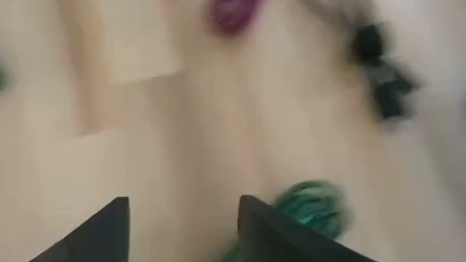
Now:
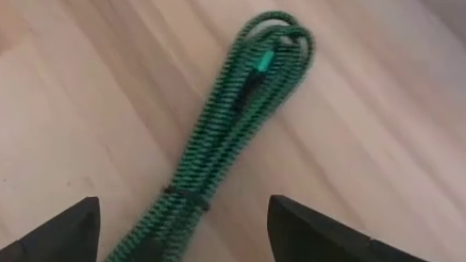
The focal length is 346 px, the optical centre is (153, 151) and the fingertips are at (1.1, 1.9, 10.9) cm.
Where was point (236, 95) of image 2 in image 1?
[256, 246]
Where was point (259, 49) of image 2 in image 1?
[304, 207]
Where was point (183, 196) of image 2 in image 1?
out of view
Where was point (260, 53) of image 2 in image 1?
[304, 211]
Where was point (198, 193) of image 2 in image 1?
out of view
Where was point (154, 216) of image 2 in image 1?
out of view
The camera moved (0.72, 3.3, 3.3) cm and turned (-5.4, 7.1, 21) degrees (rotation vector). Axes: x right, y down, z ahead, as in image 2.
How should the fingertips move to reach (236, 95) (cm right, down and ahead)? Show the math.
Match in image 1: (256, 246)
Lens distortion: small
With the camera's turn undone = (256, 246) rotated by (5.4, -7.1, -21) degrees = (230, 177)
Parallax in y = 177 − 95 = 82 px
Pixels from centre = 177 − 151 = 26 px
Depth = (focal length × move down − pixels from centre × move ahead) ÷ parallax = (346 × 3.3 − 26 × 3.3) ÷ 82 = (1141.8 − 85.8) ÷ 82 = 1056 ÷ 82 = 12.9 cm
Right of the camera = (x − centre x) × depth ÷ focal length = (236 − 153) × 12.9 ÷ 346 = 3.1 cm
Down from the camera = (y − centre y) × depth ÷ focal length = (95 − 151) × 12.9 ÷ 346 = -2.1 cm
From the fingertips = (right, down, depth) − fingertips = (3.1, -2.1, 12.9) − (1.1, 1.9, 10.9) = (2.0, -4.0, 2.0) cm
Between the fingers? no
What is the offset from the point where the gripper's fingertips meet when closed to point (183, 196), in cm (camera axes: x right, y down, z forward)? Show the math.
Match in image 1: out of view, so can't triangulate
Depth by eye ≈ 12.8 cm
Right of the camera = (x − centre x) × depth ÷ focal length = (183 − 153) × 12.8 ÷ 346 = 1.1 cm
Down from the camera = (y − centre y) × depth ÷ focal length = (196 − 151) × 12.8 ÷ 346 = 1.7 cm
From the fingertips = (right, down, depth) − fingertips = (1.1, 1.7, 12.8) − (1.1, 1.9, 10.9) = (0.0, -0.2, 1.9) cm
Between the fingers? no
